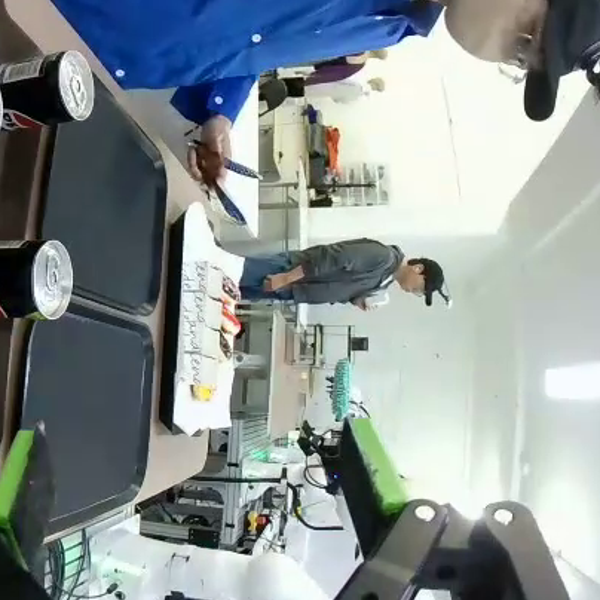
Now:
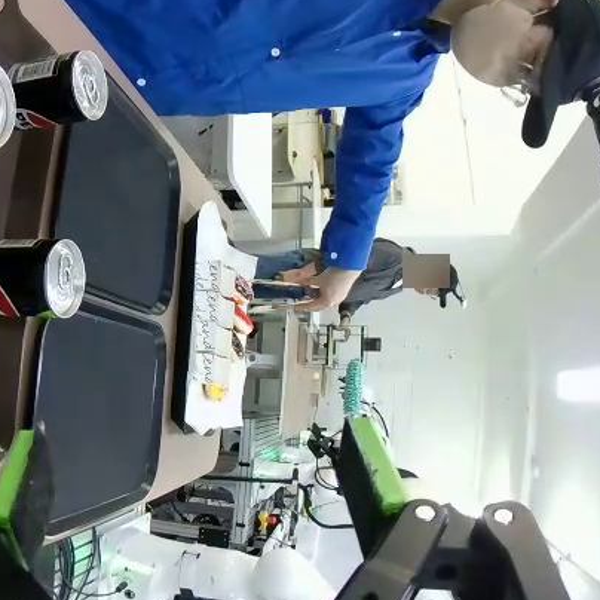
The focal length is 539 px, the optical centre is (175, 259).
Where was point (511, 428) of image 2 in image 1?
[499, 426]
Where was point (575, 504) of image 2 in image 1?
[564, 501]
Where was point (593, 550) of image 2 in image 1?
[583, 546]
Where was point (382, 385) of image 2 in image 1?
[369, 384]
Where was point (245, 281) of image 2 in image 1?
[232, 281]
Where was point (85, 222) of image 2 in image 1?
[72, 223]
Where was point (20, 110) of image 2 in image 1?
[6, 111]
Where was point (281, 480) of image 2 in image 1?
[270, 480]
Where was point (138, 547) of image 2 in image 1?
[128, 548]
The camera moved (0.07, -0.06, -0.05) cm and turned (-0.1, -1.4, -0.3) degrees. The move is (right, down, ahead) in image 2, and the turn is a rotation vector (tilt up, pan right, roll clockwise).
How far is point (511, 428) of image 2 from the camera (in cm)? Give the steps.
In image 1: (499, 426)
Lens distortion: too large to triangulate
Depth by eye ≈ 411.5 cm
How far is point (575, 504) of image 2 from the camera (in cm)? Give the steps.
In image 1: (564, 501)
Lens distortion: too large to triangulate
Depth by eye ≈ 278.3 cm
